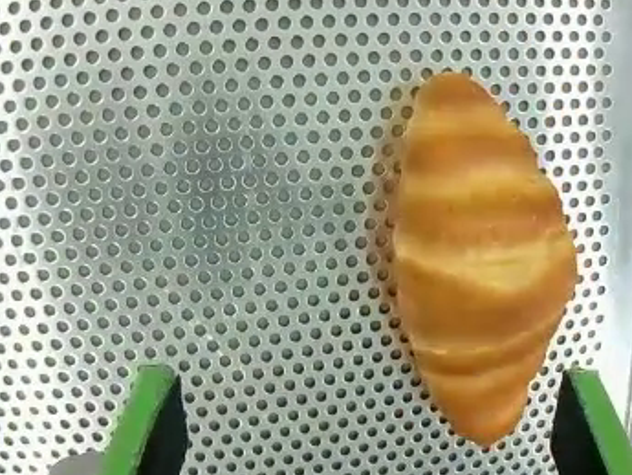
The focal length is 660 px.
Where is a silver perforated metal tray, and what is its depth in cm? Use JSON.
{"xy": [96, 99], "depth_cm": 22.1}
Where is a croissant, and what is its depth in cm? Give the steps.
Position in the image: (486, 266)
Edges: (394, 263), (573, 252)
Apparent span = sqrt((573 - 394)**2 + (263 - 252)**2) = 179 px
Actual span ~ 6.3 cm
Depth = focal length * actual span / apparent span = 660 * 6.3 / 179 = 23.2 cm
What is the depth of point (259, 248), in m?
0.243
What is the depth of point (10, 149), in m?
0.216
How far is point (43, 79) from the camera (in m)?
0.215
